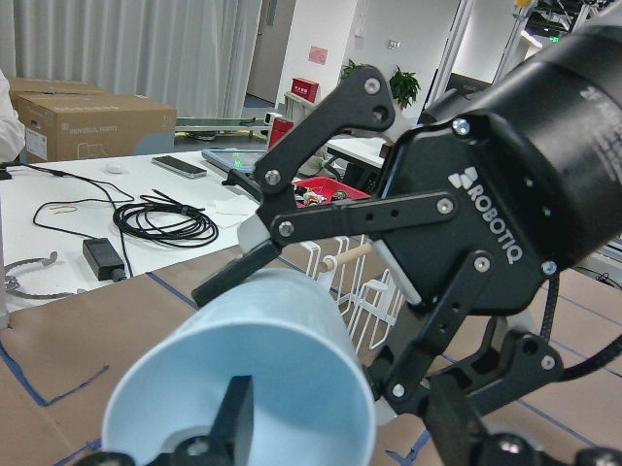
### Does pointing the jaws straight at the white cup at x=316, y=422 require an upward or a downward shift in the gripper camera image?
down

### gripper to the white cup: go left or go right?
left

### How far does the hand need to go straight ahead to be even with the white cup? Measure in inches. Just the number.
0.5

